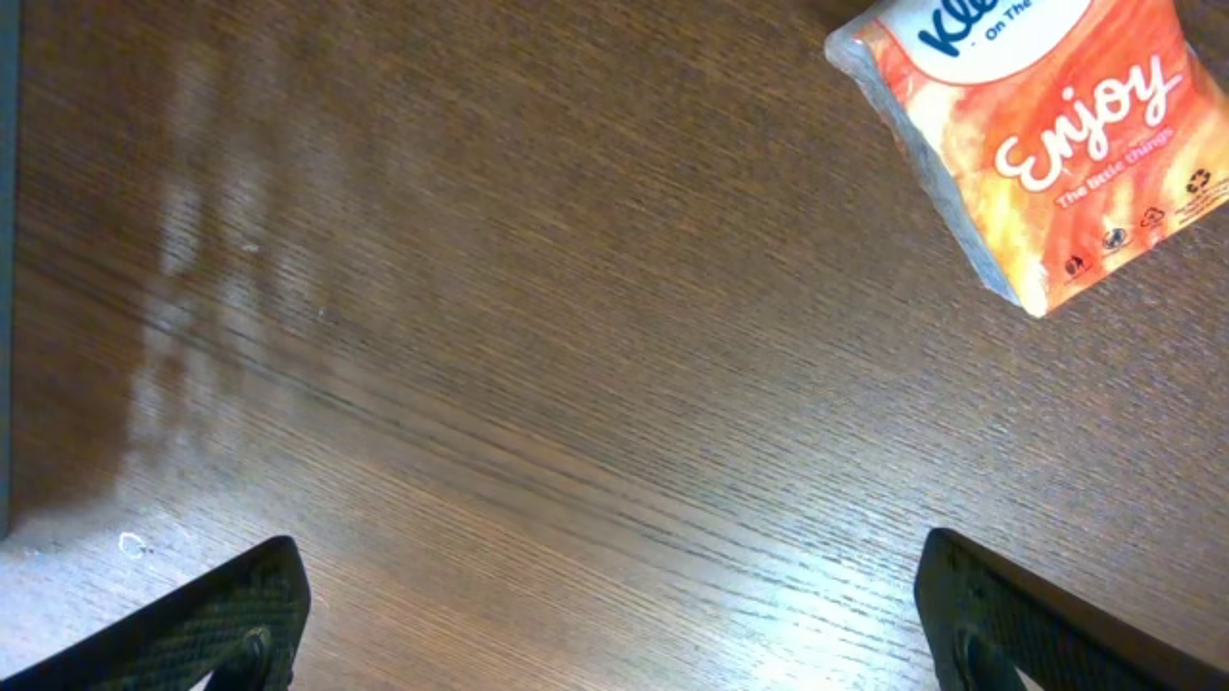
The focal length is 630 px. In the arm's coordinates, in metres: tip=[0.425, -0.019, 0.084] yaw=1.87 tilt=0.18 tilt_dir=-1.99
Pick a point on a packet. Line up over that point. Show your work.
Packet: pixel (1047, 98)
Where the gripper would land: (657, 361)
Offset right in the picture ≈ 0.075 m
Offset up in the picture ≈ 0.069 m
Picture right, in the arm's axes = (cos(yaw), sin(yaw)) = (cos(1.87), sin(1.87)) = (-0.295, 0.956)
Picture up, in the arm's axes = (-sin(yaw), cos(yaw)) = (-0.956, -0.295)
Move = offset right × picture right + offset up × picture up = 0.075 × (-0.295, 0.956) + 0.069 × (-0.956, -0.295) = (-0.088, 0.051) m
New position = tip + move = (0.425, -0.019) + (-0.088, 0.051) = (0.337, 0.032) m
Distance to move = √((-0.088)² + 0.051²) = 0.102 m
Lined up already (within 0.02 m)? 0.102 ≥ 0.02, so no
